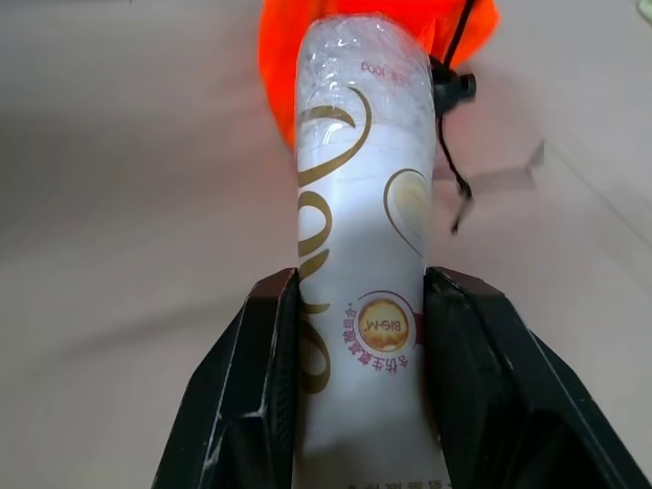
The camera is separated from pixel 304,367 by 0.081 m.
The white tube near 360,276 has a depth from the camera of 0.082 m.
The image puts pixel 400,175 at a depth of 0.092 m.
